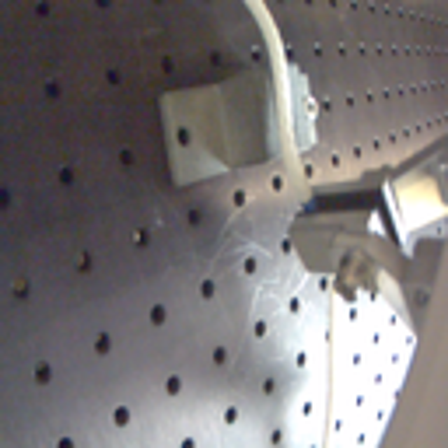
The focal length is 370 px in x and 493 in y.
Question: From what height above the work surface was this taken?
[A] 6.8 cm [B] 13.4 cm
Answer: B

